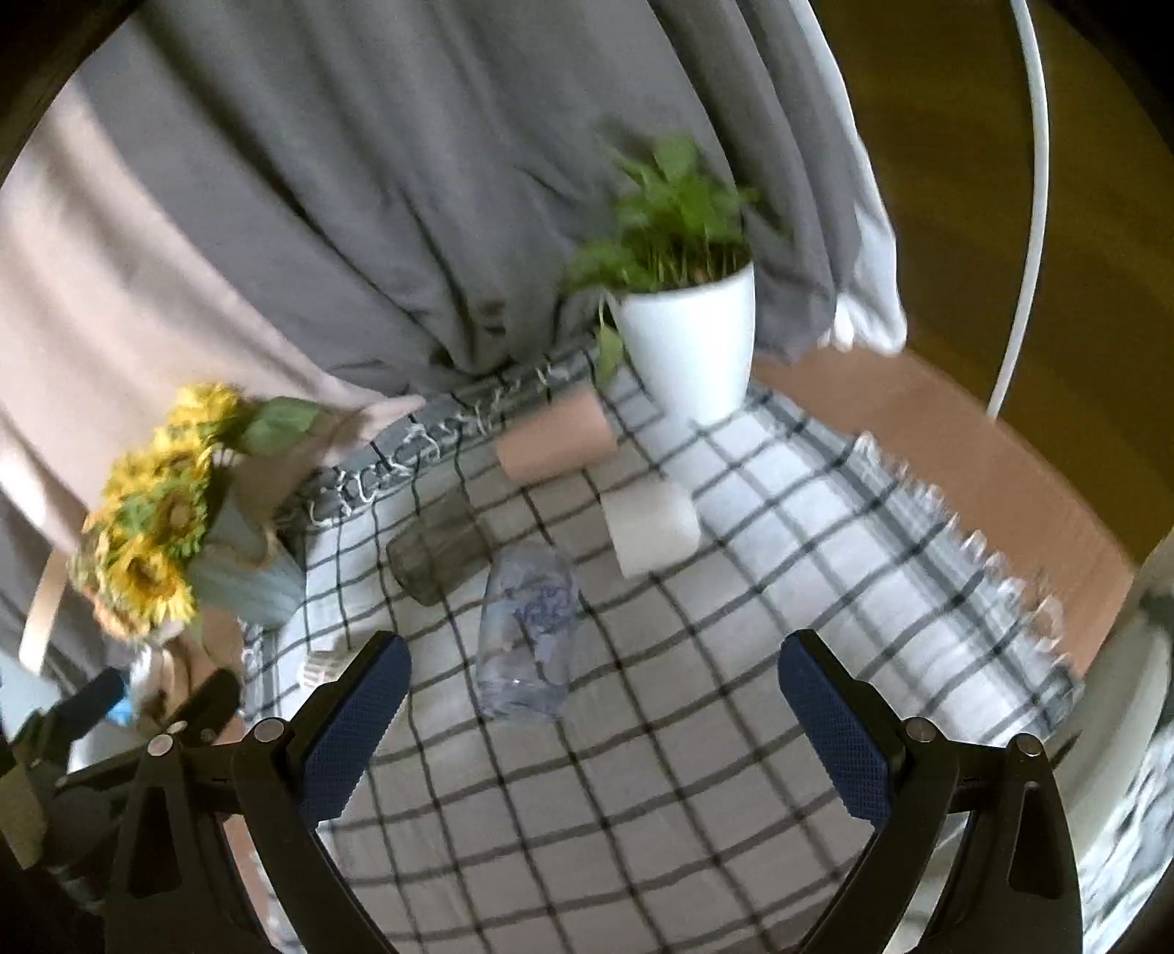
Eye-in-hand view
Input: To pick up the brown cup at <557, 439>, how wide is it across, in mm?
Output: 67 mm.
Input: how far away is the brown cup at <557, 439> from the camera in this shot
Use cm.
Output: 41.3 cm.
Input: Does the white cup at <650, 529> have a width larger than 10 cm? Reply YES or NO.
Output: NO.
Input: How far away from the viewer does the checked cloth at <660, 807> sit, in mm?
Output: 244 mm.
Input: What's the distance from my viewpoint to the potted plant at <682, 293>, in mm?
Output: 326 mm.
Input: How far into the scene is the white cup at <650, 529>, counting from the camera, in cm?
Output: 31.9 cm.
